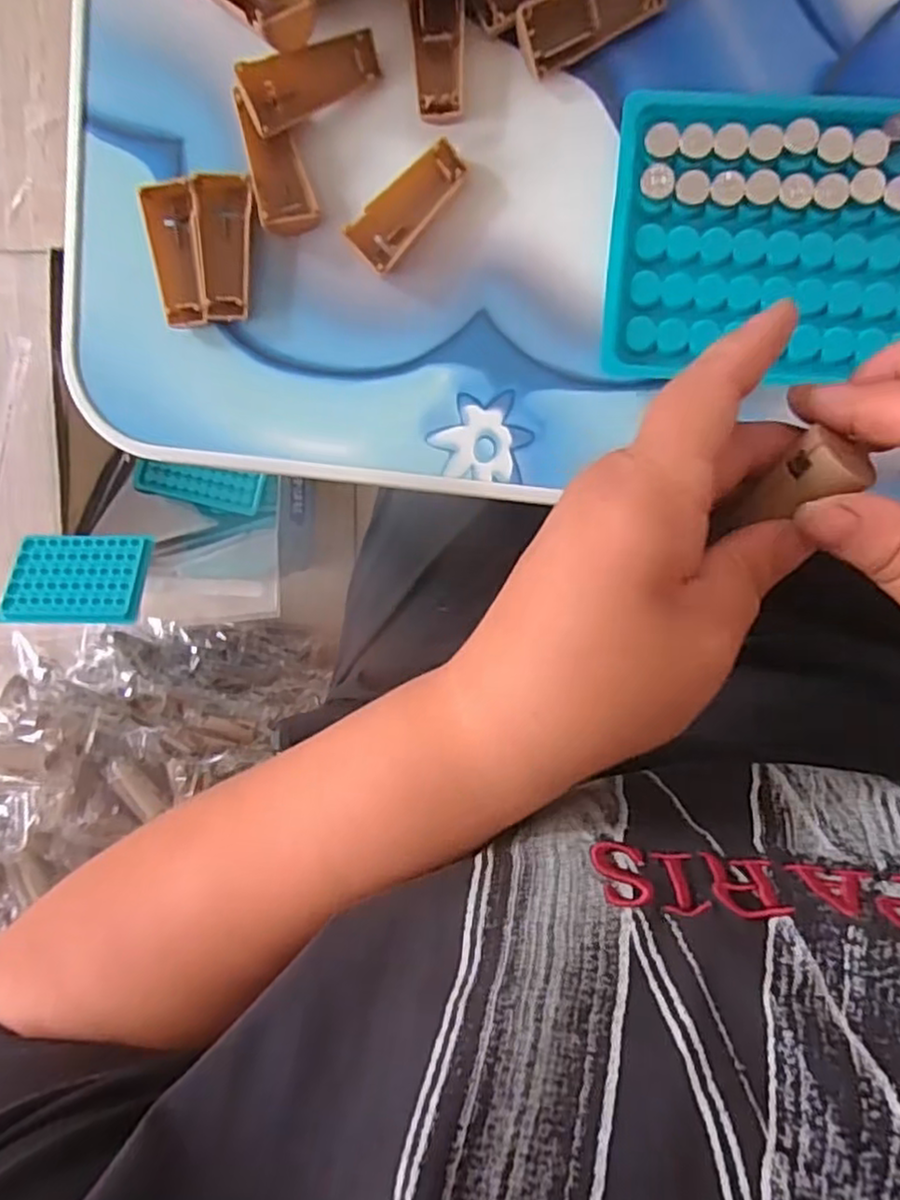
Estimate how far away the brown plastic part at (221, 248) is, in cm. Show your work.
Endpoints: (221, 175), (221, 323)
Real span ≈ 5.6 cm
Span in pixels = 323 - 175 = 148 px
Focal length ≈ 690 px
Distance = focal length * real span / span in pixels = 690 * 5.6 / 148 = 26.1 cm
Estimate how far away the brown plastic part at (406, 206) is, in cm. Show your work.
Endpoints: (457, 152), (363, 256)
Real span ≈ 5.1 cm
Span in pixels = sqrt((457 - 363)^2 + (256 - 152)^2) = 140 px
Distance = focal length * real span / span in pixels = 690 * 5.1 / 140 = 25.1 cm
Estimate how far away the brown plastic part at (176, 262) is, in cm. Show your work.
Endpoints: (162, 183), (191, 328)
Real span ≈ 5.6 cm
Span in pixels = sqrt((191 - 162)^2 + (328 - 183)^2) = 148 px
Distance = focal length * real span / span in pixels = 690 * 5.6 / 148 = 26.1 cm
